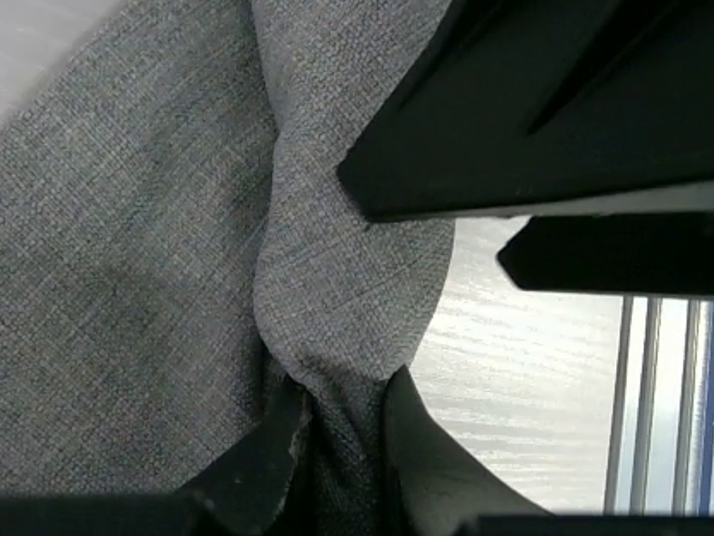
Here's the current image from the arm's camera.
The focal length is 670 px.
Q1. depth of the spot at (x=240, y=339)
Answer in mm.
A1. 150 mm

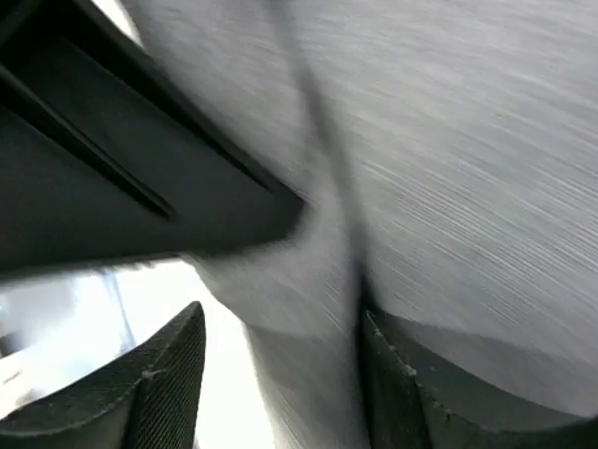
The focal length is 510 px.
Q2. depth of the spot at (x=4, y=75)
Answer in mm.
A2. 101 mm

